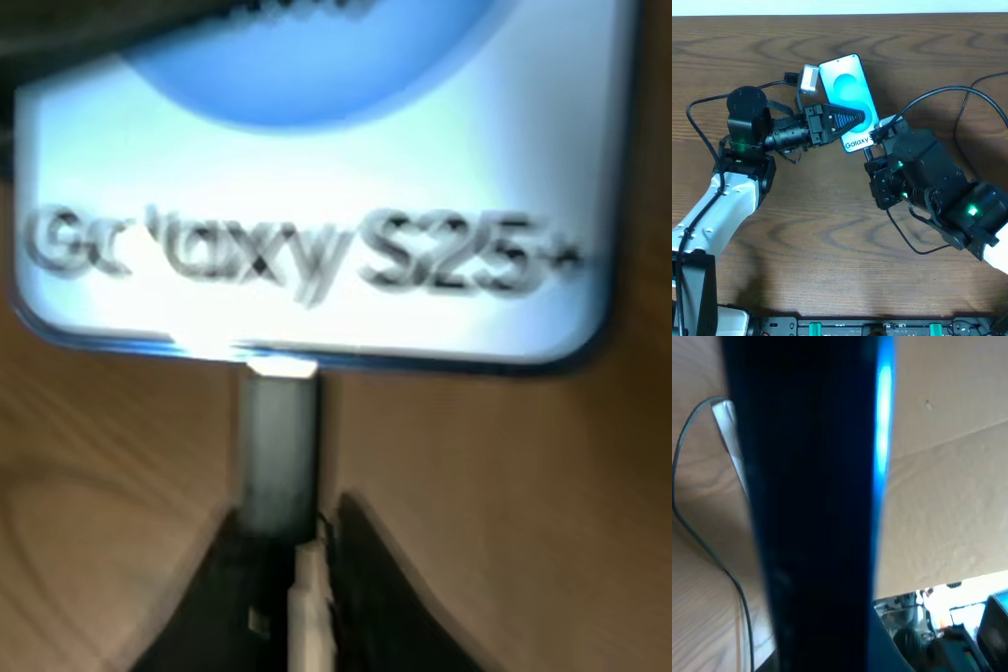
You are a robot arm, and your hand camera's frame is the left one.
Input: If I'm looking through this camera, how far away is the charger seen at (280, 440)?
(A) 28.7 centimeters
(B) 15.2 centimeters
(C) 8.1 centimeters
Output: C
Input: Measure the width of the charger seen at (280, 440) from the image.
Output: 1.1 centimeters
